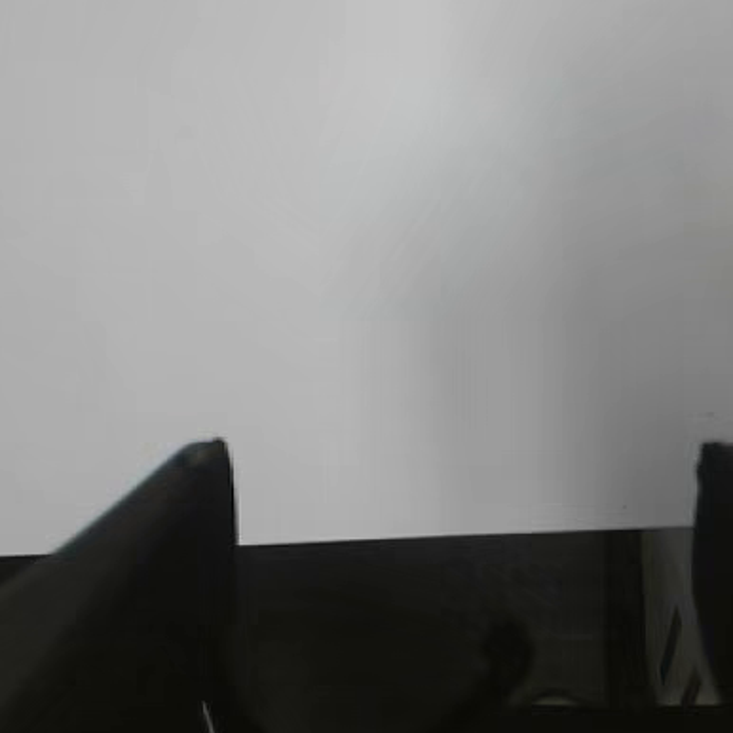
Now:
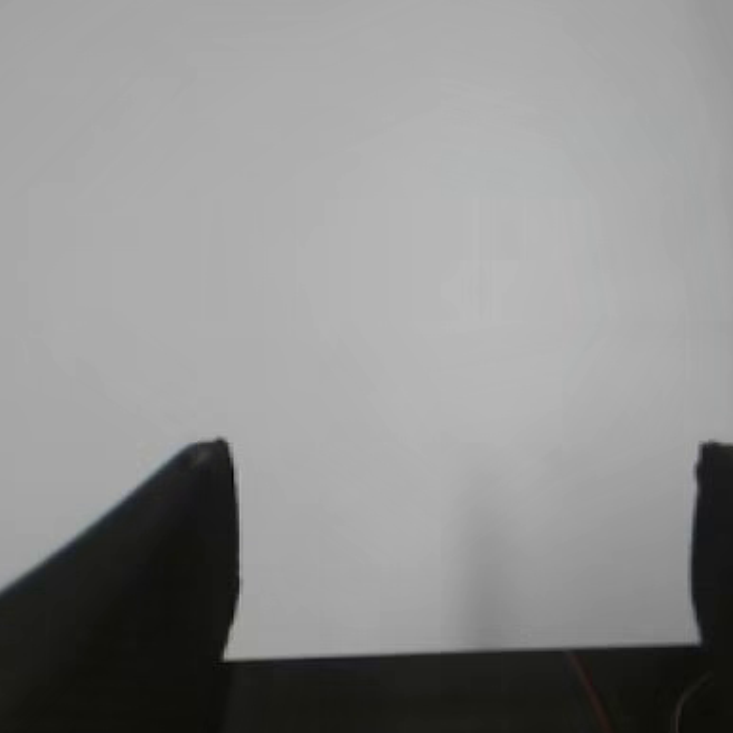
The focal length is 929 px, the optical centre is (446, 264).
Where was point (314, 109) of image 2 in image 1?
[266, 5]
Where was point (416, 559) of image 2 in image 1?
[413, 470]
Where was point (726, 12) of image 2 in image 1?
out of view
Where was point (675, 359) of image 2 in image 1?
[671, 283]
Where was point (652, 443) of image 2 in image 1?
[643, 364]
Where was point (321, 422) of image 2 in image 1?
[311, 352]
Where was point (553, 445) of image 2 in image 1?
[545, 369]
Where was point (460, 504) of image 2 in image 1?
[453, 423]
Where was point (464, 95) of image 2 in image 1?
out of view
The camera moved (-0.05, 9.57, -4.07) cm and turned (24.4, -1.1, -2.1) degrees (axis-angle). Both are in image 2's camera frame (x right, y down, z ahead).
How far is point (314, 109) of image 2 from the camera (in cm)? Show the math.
In image 1: (266, 5)
Lens distortion: small
With the camera's turn undone = (266, 5) rotated by (-24.4, 1.1, 2.1) degrees = (291, 402)
Parallax in y = 402 - 109 = 293 px
Pixels from centre = 402 - 264 = 138 px
Depth = (focal length * move down - pixels from centre * move ahead) / parallax = (929 * 9.57 - 138 * (-4.07)) / 293 = (8890.53 - (-561.66)) / 293 = 9452.19 / 293 = 32.3 cm
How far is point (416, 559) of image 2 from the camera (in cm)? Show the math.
In image 1: (413, 470)
Lens distortion: small
With the camera's turn undone = (413, 470) rotated by (-24.4, 1.1, 2.1) degrees = (408, 960)
Parallax in y = 960 - 559 = 401 px
Pixels from centre = 960 - 264 = 696 px
Depth = (focal length * move down - pixels from centre * move ahead) / parallax = (929 * 9.57 - 696 * (-4.07)) / 401 = (8890.53 - (-2832.72)) / 401 = 11723.25 / 401 = 29.2 cm
